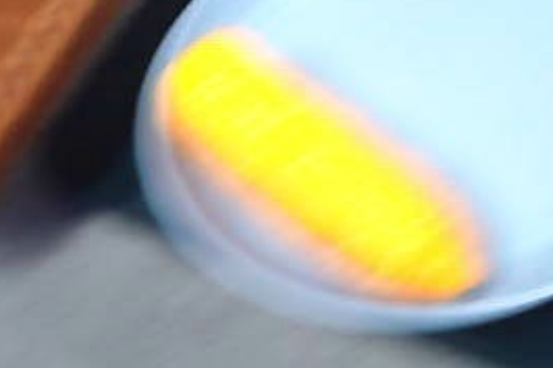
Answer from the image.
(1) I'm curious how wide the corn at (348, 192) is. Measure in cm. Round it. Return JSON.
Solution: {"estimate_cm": 5}
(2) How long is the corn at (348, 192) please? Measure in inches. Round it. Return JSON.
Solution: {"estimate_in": 5}
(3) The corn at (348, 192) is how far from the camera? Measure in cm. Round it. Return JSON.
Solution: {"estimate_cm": 30}
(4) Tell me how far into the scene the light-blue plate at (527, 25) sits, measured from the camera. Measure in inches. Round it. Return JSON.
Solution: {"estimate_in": 14}
